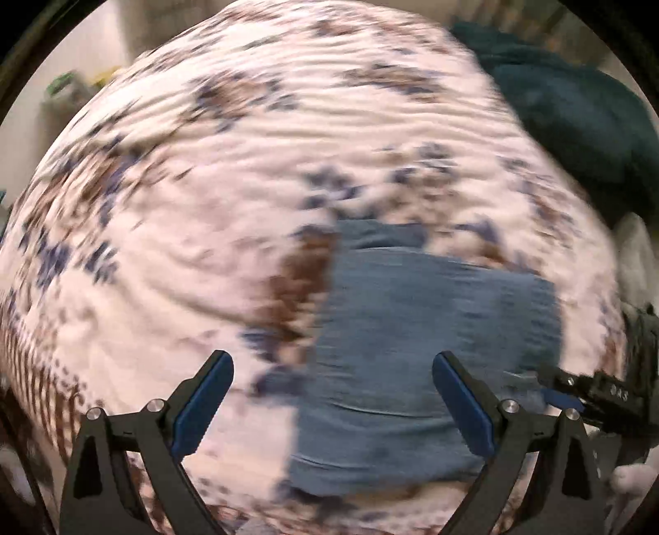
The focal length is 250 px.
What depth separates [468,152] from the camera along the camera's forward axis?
1.042 ft

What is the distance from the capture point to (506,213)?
0.937 ft

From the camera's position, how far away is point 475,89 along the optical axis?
41.1 cm

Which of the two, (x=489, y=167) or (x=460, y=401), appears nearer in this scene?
(x=460, y=401)

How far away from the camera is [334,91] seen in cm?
32.7

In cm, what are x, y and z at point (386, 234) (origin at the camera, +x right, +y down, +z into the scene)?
(5.7, -4.4, 25.3)

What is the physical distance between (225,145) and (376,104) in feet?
0.792

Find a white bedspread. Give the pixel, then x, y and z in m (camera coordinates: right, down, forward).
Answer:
(214, 197), at (-0.130, -0.088, 0.250)

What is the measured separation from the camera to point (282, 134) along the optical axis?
0.285 metres

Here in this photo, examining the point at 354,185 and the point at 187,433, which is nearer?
the point at 187,433

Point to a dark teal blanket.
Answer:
(577,115)

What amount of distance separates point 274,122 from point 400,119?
0.628ft

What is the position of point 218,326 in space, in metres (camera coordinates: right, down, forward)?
(-0.102, 0.044, 0.209)

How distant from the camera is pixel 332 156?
0.284 m

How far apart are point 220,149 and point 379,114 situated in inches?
9.32

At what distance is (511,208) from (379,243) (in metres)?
0.228

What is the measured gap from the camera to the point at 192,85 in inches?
11.84

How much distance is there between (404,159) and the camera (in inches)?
11.63

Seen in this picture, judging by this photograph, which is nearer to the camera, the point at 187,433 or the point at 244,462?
the point at 187,433
